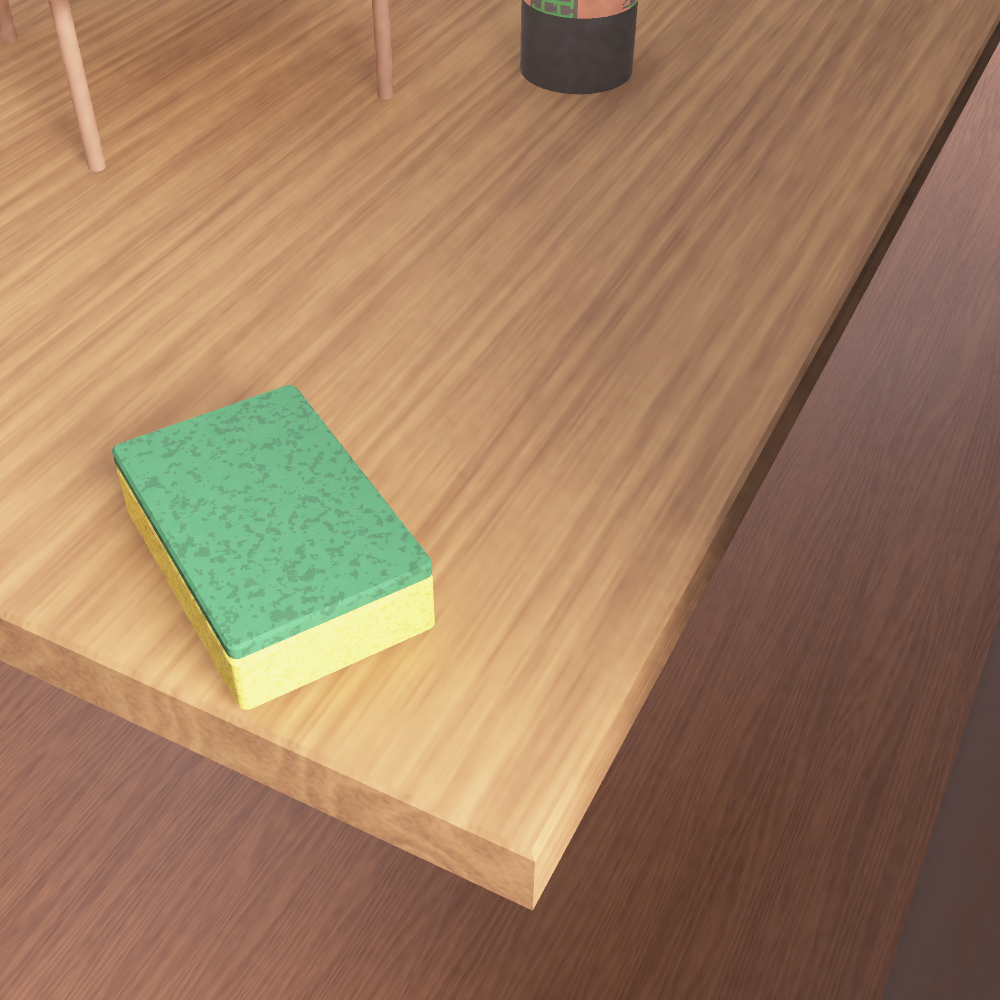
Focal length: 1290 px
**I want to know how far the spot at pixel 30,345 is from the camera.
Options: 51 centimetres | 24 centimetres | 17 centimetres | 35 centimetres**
51 centimetres

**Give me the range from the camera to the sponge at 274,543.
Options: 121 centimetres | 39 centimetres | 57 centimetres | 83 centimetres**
39 centimetres

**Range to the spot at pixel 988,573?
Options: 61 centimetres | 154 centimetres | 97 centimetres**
154 centimetres

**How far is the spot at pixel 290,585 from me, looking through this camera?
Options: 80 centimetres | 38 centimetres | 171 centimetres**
38 centimetres

